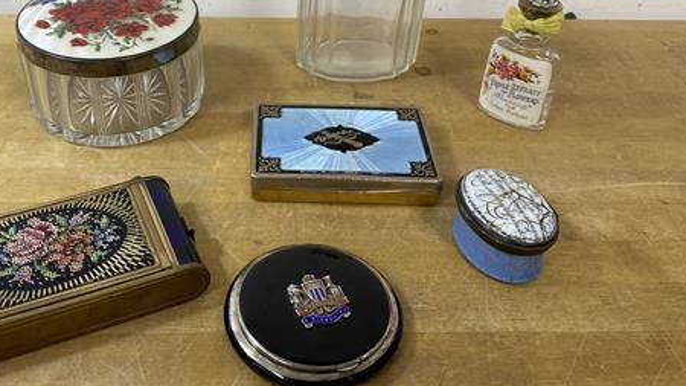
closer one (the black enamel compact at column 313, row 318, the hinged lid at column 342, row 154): The black enamel compact.
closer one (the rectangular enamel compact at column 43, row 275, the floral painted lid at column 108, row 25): The rectangular enamel compact.
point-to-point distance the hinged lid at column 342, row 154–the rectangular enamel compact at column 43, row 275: 15 centimetres.
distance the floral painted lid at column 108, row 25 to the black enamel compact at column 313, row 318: 19 centimetres.
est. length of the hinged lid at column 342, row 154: 9 centimetres.
